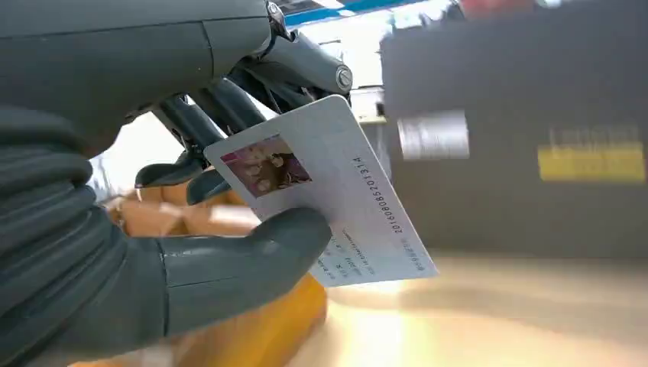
[request] In this image, which is closer: pixel (104,181) or pixel (486,61)?
[reply] pixel (486,61)
[request] Find the depth of pixel (190,228). Report lengths in cm. Round it. Just the number.
[reply] 26
[request] Can you tell how far pixel (189,352) is from the camera in cm? Round it. Just the number.
[reply] 18
[request] Measure pixel (364,102) to pixel (486,61), straight line. Report lengths in cm. Round it. Just the number.
[reply] 250
[request] Pixel (364,102) vs pixel (424,105): is the first one nearer the camera?
[reply] no
